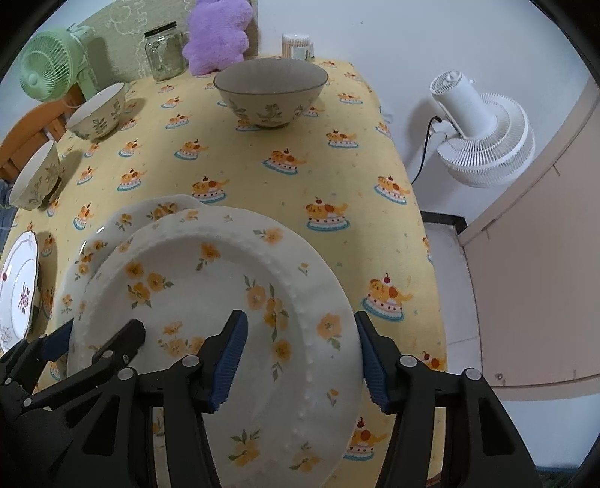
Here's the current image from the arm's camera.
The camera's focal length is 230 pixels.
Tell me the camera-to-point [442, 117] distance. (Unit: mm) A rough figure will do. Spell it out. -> Three hundred eighty-three millimetres.
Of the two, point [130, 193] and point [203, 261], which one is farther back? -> Point [130, 193].
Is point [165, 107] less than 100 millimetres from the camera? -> No.
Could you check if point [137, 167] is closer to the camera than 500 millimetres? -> Yes.
